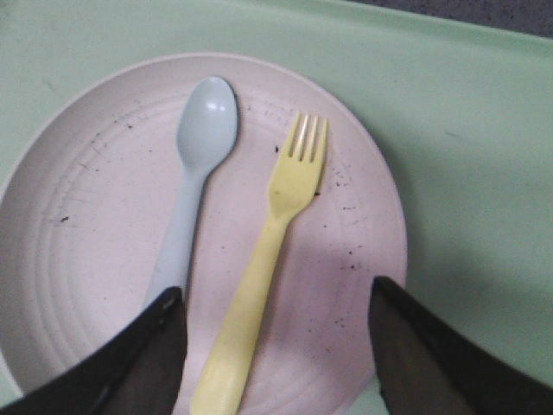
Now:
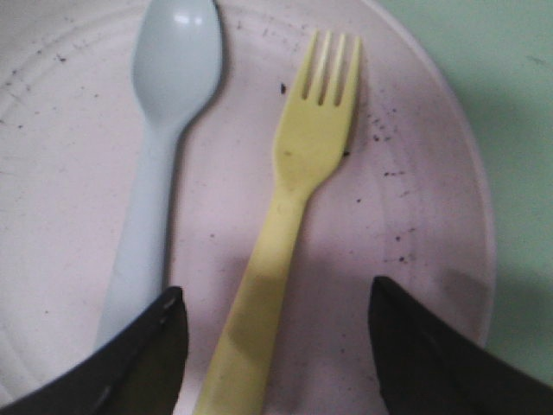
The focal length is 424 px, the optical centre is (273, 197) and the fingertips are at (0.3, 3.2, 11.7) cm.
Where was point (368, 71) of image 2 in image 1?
[332, 140]
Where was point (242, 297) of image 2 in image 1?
[240, 289]
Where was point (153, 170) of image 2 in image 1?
[186, 201]
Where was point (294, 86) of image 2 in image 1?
[283, 148]
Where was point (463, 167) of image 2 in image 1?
[390, 204]
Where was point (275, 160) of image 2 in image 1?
[268, 197]
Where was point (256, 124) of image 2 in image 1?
[257, 172]
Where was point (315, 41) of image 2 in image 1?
[298, 119]
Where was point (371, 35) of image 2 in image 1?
[334, 117]
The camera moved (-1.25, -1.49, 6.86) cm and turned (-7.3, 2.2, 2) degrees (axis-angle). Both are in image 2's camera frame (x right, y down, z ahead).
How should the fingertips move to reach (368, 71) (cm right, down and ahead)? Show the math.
In image 1: (332, 140)
Lens distortion: small
With the camera's turn undone = (332, 140) rotated by (7.3, -2.2, -2) degrees = (314, 82)
Parallax in x = 314 − 368 = -54 px
Pixels from centre = 314 − 273 = 41 px
Depth = (focal length × move right − pixels from centre × move ahead) / parallax = (424 × (-1.25) − 41 × 6.86) / (-54) = (-530 − 281.26) / (-54) = -811.26 / (-54) = 15.0 cm
Right of the camera = (x − centre x) × depth / focal length = (368 − 273) × 15.0 / 424 = 3.4 cm
Down from the camera = (y − centre y) × depth / focal length = (71 − 197) × 15.0 / 424 = -4.5 cm
Offset = (right, down, depth) − fingertips = (3.4, -4.5, 15.0) − (0.3, 3.2, 11.7) = (3.1, -7.7, 3.3) cm
Between the fingers? no
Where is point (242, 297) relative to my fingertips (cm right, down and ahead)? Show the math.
In image 1: (240, 289)
Lens distortion: small
With the camera's turn undone = (240, 289) rotated by (7.3, -2.2, -2) degrees = (227, 235)
Parallax in y = 235 − 297 = -62 px
Pixels from centre = 235 − 197 = 38 px
Depth = (focal length × move down − pixels from centre × move ahead) / parallax = (424 × (-1.49) − 38 × 6.86) / (-62) = (-631.76 − 260.68) / (-62) = -892.44 / (-62) = 14.4 cm
Right of the camera = (x − centre x) × depth / focal length = (242 − 273) × 14.4 / 424 = -1.1 cm
Down from the camera = (y − centre y) × depth / focal length = (297 − 197) × 14.4 / 424 = 3.4 cm
Offset = (right, down, depth) − fingertips = (-1.1, 3.4, 14.4) − (0.3, 3.2, 11.7) = (-1.4, 0.2, 2.7) cm
Between the fingers? no
